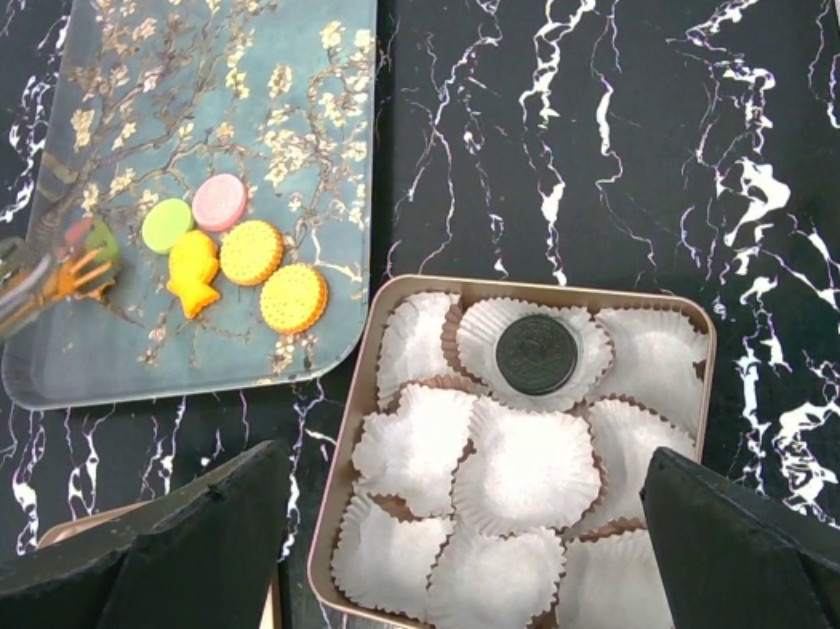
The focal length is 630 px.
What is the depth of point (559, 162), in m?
0.410
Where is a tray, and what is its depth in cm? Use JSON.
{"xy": [184, 87], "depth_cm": 51.9}
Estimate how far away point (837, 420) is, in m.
0.324
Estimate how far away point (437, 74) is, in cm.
45.8
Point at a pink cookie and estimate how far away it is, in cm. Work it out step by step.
Pixel: (221, 199)
Opposite edges: (198, 225), (240, 182)
Apparent size = sqrt((240 - 198)^2 + (225 - 182)^2) = 60 px
Actual size ≈ 4.5 cm
Depth = focal length * actual size / apparent size = 630 * 4.5 / 60 = 47.2 cm
